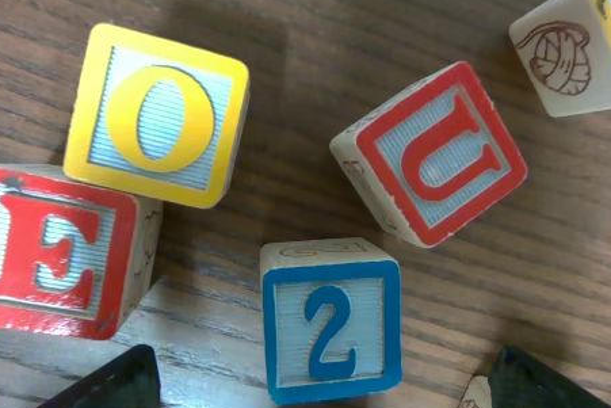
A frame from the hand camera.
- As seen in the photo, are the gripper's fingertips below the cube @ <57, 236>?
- yes
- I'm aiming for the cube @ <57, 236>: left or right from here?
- left
